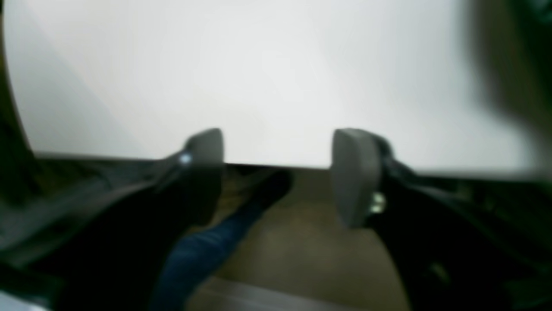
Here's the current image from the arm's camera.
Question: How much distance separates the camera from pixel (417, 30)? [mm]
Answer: Pixel (417, 30) has a depth from the camera of 121 millimetres.

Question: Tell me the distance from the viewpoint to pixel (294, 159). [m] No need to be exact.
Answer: The camera is separated from pixel (294, 159) by 0.17 metres.

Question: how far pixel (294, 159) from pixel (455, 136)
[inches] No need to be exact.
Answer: Pixel (455, 136) lies at a distance from pixel (294, 159) of about 4 inches.

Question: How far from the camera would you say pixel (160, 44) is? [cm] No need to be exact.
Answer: Looking through the camera, pixel (160, 44) is about 17 centimetres away.

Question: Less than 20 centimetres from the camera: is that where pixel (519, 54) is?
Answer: Yes

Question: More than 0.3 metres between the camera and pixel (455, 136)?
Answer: No

